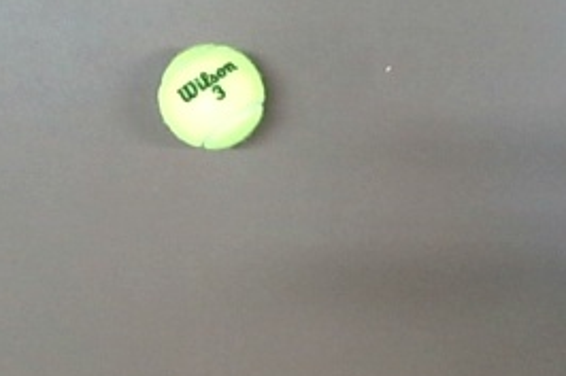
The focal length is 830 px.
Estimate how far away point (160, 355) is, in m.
0.607
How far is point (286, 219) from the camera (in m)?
0.590
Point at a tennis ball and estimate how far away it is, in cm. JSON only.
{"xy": [213, 83], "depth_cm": 51.5}
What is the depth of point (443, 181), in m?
0.587
